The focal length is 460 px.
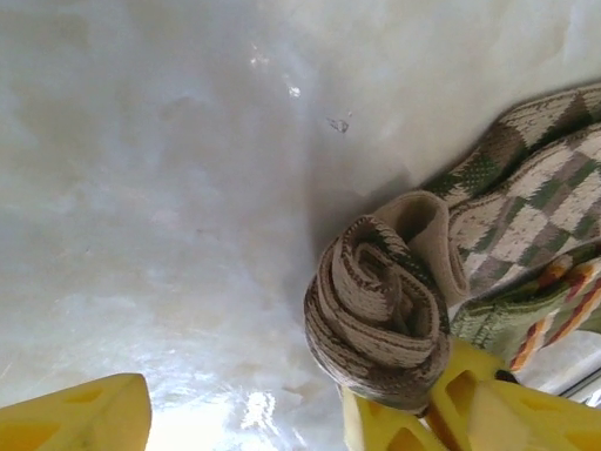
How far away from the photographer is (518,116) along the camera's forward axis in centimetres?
14.6

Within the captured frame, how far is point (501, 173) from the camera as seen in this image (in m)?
0.15

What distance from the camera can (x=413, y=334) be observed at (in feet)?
0.41

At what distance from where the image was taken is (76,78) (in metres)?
0.09

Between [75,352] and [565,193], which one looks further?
[565,193]

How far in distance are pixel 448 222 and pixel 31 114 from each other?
0.363ft

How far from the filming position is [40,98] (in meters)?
0.09

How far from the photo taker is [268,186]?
123mm

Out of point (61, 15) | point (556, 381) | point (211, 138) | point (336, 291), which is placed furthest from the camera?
point (556, 381)

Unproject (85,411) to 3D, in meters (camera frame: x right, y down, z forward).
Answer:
(-0.035, 0.030, 0.074)

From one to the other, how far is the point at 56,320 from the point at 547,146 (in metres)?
0.16

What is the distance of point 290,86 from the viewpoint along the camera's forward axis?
10.7cm

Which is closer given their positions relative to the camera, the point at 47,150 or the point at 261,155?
the point at 47,150

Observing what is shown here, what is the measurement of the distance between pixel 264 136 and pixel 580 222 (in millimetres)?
154

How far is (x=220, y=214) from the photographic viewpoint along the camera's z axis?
0.12m

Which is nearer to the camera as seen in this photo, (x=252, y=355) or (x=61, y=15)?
(x=61, y=15)

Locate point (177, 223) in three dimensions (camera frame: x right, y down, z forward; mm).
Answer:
(-31, 0, 118)

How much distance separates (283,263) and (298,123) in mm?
48

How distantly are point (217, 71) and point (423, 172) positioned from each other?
76mm

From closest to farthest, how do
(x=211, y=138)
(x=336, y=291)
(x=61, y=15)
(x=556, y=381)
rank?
(x=61, y=15) → (x=211, y=138) → (x=336, y=291) → (x=556, y=381)

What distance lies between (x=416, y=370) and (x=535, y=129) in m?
0.09

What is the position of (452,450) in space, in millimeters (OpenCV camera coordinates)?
(46, 69, 138)

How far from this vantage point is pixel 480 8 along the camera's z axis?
0.12 m
